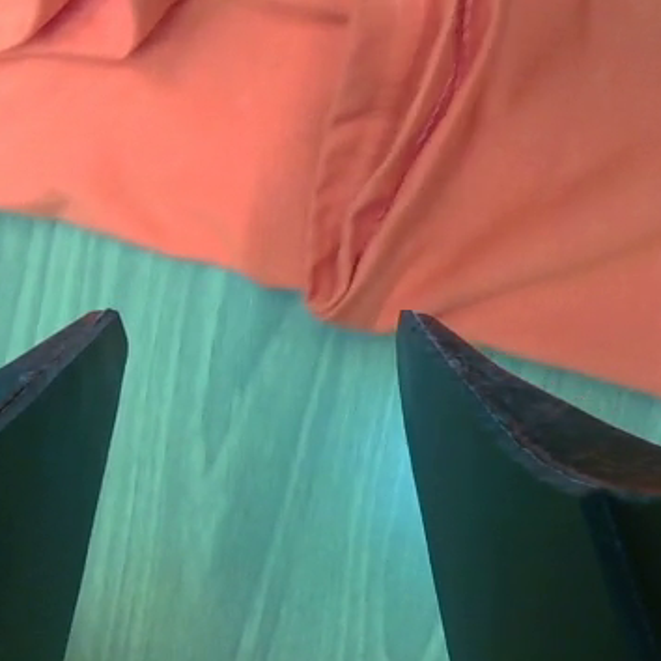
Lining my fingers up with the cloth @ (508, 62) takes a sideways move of 67 millimetres to the right.
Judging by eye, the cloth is 201 millimetres from the camera.
